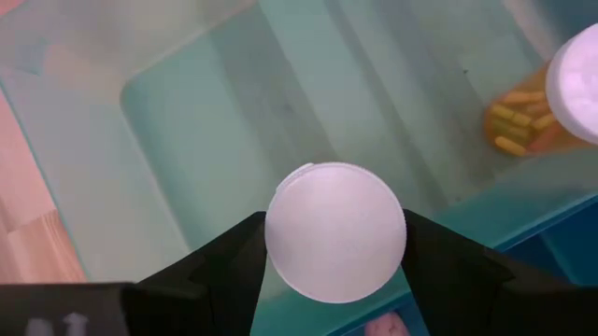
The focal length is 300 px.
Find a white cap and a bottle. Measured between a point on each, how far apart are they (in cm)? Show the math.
White cap: at (334, 218), depth ~ 9.2 cm
Bottle: at (540, 119), depth ~ 11.9 cm
Difference across the image ~ 9.2 cm
Depth difference = 11.9 - 9.2 = 2.7 cm
Distance = sqrt(difference across the image**2 + depth difference**2) = sqrt(9.2**2 + 2.7**2) = 9.6 cm
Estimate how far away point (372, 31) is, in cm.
18.0
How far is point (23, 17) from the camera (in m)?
0.217
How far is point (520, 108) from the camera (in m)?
0.132
